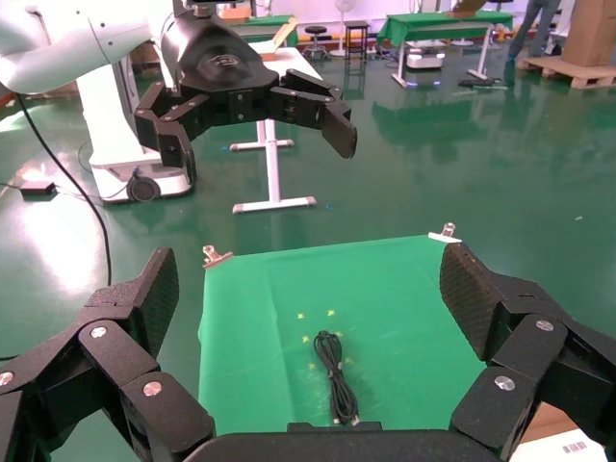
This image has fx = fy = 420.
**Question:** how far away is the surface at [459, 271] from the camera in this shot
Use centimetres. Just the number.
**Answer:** 13.9

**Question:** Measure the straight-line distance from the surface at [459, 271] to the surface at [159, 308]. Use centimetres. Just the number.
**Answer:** 9.5

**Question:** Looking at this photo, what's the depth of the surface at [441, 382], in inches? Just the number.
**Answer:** 27.4

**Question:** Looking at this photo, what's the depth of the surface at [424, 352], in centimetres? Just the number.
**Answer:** 75.0

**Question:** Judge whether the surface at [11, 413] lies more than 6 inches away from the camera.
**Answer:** No.

